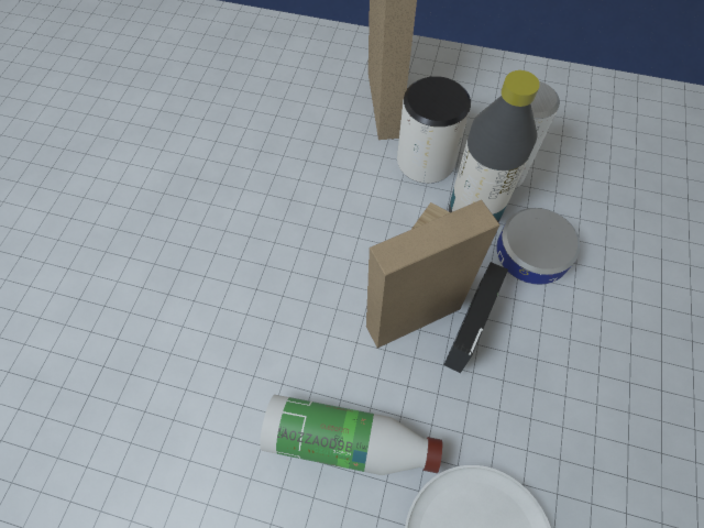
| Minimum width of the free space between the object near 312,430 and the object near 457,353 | 3.0 inches |
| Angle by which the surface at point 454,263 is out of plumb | 0 degrees |
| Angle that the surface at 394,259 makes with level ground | 0 degrees |
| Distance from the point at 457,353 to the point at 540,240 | 6.7 inches |
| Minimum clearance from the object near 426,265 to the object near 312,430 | 2.9 inches |
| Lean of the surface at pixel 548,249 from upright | 90 degrees |
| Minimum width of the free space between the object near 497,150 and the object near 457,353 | 2.7 inches |
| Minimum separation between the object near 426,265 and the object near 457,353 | 0.3 inches |
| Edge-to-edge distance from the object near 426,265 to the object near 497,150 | 3.2 inches |
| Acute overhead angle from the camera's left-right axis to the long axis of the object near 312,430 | 11 degrees |
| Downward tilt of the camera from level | 63 degrees |
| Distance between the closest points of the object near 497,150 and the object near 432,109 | 1.0 inches |
